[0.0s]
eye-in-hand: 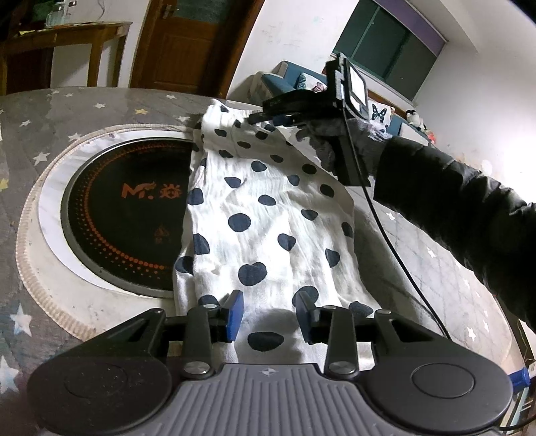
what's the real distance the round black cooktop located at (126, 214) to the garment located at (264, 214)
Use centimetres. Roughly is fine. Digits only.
13

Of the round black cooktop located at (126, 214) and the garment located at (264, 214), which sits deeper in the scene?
garment

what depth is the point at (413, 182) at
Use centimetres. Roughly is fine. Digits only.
26

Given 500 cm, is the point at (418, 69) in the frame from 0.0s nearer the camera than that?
yes

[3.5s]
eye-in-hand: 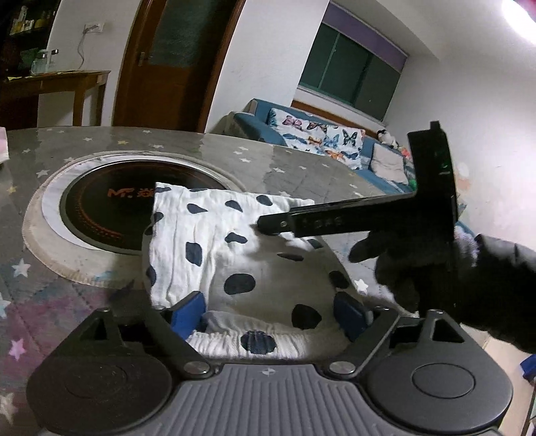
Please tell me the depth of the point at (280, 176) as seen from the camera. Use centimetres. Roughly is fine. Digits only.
46

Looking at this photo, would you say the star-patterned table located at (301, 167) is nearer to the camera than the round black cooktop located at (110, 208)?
no

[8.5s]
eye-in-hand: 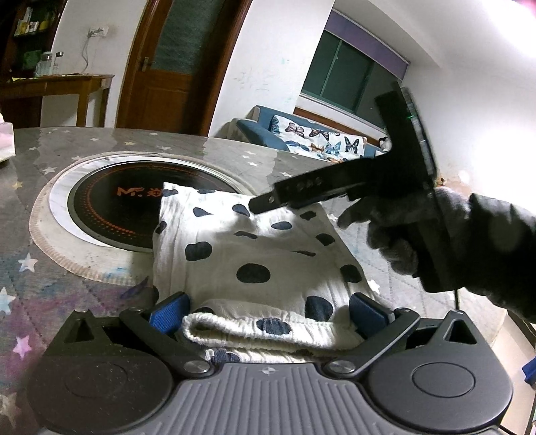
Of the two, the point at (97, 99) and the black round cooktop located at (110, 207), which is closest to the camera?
black round cooktop located at (110, 207)

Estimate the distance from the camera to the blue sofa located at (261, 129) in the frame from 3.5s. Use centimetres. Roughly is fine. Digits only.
155

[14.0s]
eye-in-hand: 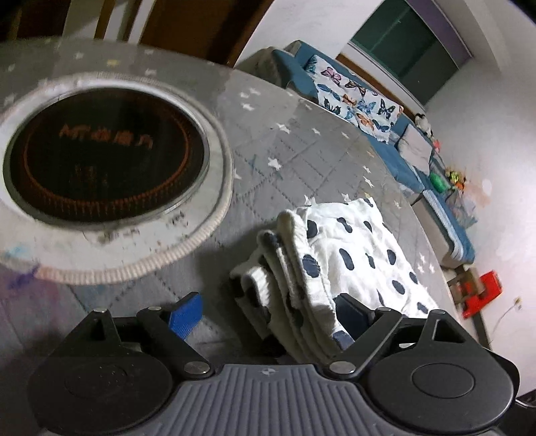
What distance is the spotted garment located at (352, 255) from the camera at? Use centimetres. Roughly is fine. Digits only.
20

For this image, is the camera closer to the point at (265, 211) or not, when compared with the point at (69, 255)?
no

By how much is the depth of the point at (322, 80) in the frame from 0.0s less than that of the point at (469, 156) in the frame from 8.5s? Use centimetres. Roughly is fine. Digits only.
37

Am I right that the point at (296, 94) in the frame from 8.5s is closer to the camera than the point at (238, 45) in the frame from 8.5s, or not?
no

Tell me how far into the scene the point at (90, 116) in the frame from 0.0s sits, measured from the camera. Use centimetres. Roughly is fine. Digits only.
27

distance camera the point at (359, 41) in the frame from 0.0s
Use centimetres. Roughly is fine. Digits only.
223

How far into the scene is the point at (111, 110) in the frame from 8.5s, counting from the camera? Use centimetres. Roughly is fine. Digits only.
161

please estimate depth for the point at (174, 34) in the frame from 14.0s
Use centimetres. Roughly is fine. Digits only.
150

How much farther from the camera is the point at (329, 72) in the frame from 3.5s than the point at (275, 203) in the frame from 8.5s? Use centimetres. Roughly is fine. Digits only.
250

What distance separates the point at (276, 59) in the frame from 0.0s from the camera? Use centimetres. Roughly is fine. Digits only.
175

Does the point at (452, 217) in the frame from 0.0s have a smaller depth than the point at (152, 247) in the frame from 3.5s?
no

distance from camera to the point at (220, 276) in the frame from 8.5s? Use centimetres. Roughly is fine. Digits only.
15

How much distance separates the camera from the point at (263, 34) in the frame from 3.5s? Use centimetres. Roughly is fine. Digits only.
167

